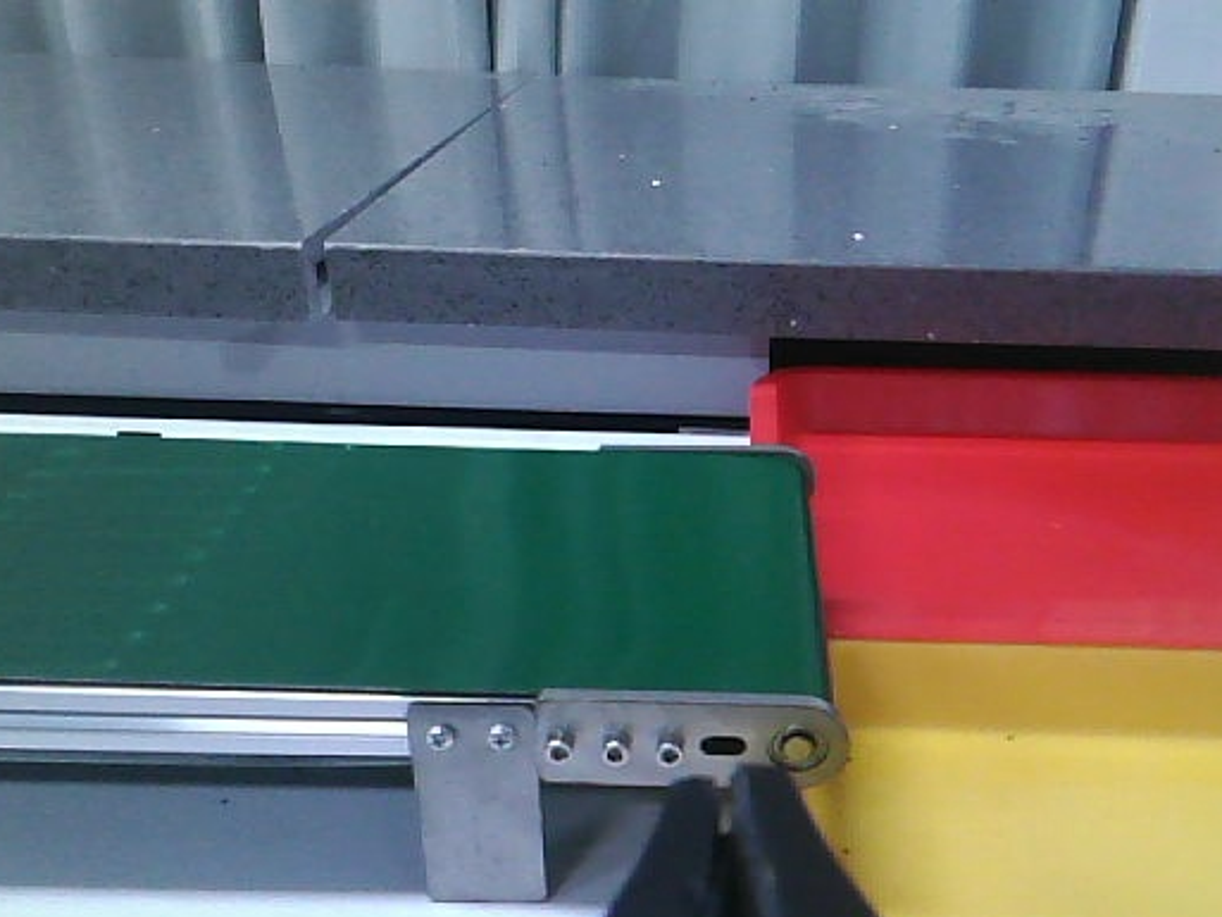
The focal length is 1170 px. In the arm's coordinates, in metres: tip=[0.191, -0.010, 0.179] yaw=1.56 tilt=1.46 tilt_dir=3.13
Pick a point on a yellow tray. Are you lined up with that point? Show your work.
Yellow tray: pixel (1194, 875)
Spot straight below the gripper: below the picture
Gap right in the picture ≈ 0.131 m
Gap up in the picture ≈ 0.174 m
Picture right, in the arm's axes = (cos(yaw), sin(yaw)) = (cos(1.56), sin(1.56)) = (0.011, 1.000)
Picture up, in the arm's axes = (-sin(yaw), cos(yaw)) = (-1.000, 0.011)
Move = gap right × picture right + gap up × picture up = 0.131 × (0.011, 1.000) + 0.174 × (-1.000, 0.011) = (-0.173, 0.133) m
Goal = tip + move = (0.191, -0.010) + (-0.173, 0.133) = (0.018, 0.123) m
Length of the move = √((-0.173)² + 0.133²) = 0.218 m
Lined up (within 0.02 m)? 0.218 ≥ 0.02, so no
